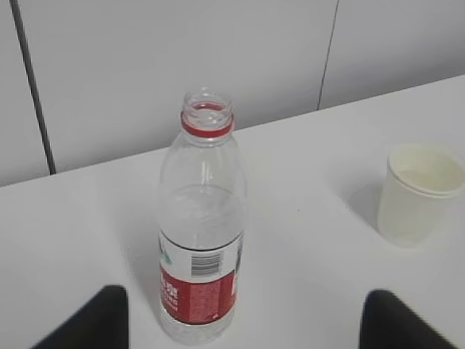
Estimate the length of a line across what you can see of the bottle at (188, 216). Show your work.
Real span ≈ 5.8 cm
Endpoints: (157, 216), (244, 216)
Span in the image = 244 - 157 = 87 px
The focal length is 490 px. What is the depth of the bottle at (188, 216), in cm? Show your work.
Depth = focal length * real span / span in the image = 490 * 5.8 / 87 = 32.7 cm
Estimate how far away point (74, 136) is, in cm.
57.6
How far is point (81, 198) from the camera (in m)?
0.535
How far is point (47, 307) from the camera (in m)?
0.426
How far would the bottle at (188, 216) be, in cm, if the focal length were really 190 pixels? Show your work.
Depth = focal length * real span / span in the image = 190 * 5.8 / 87 = 12.7 cm
